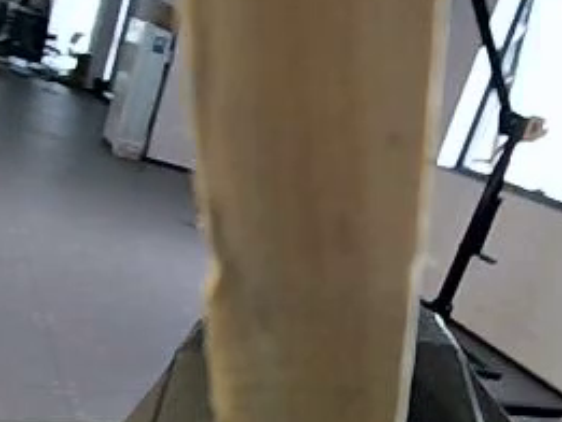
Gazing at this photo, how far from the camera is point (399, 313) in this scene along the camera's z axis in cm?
5.1

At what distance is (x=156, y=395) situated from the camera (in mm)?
69

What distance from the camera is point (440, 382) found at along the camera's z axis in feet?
0.222

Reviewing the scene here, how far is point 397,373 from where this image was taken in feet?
0.172

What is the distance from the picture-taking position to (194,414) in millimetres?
66
